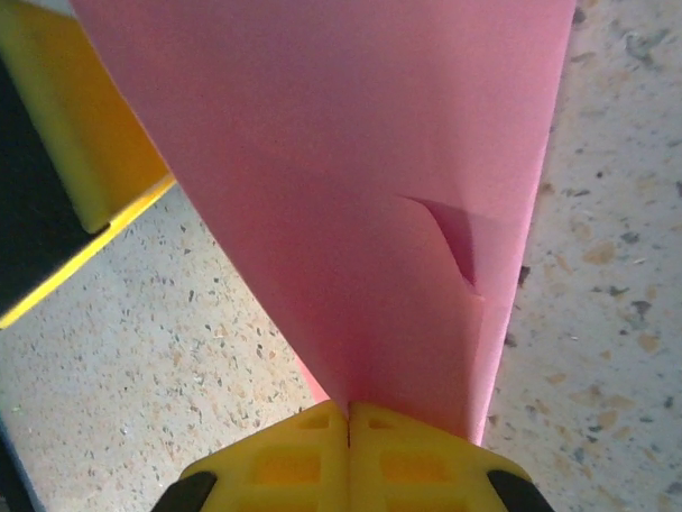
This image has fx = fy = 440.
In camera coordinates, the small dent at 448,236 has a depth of 3.0 inches.
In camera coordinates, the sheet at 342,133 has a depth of 3.1 inches.
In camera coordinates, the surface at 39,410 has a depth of 9.8 inches.
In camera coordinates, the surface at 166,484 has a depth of 6.3 inches.
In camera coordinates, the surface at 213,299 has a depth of 5.3 inches.
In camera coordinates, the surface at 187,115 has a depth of 3.0 inches.
